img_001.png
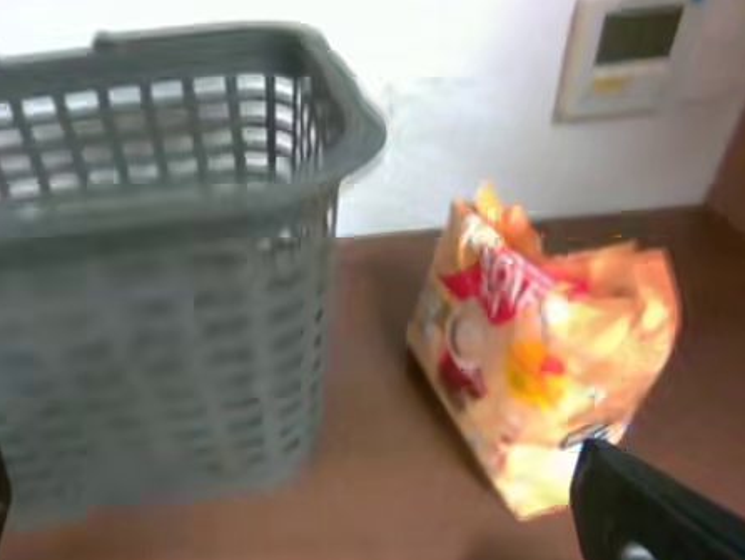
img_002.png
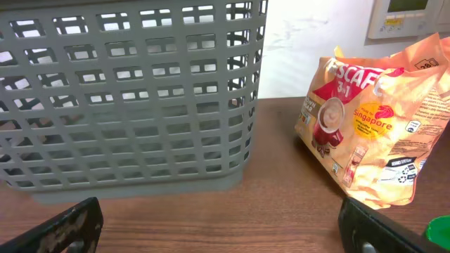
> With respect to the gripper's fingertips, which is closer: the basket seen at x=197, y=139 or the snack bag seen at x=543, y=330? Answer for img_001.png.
the snack bag
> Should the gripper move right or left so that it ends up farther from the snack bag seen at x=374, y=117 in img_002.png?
left
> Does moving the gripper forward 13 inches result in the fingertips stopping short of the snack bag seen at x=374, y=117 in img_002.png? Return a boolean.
false
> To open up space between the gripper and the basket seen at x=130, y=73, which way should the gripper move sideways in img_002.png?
right
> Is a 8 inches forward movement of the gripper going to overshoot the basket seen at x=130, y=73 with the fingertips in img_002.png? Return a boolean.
true
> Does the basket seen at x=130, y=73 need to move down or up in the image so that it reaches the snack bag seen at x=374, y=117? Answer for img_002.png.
down
